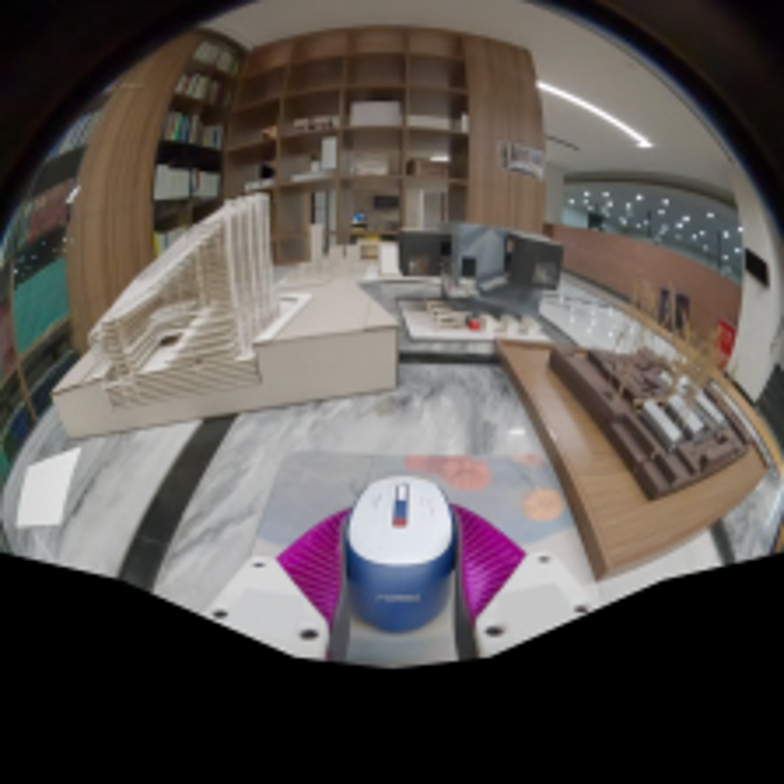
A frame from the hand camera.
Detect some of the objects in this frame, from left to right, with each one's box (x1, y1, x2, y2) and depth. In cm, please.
1. beige architectural model: [52, 196, 396, 438], 28.3 cm
2. white architectural model: [91, 196, 280, 406], 32.6 cm
3. floral placemat: [259, 452, 574, 550], 24.7 cm
4. wooden display board: [497, 340, 766, 578], 19.5 cm

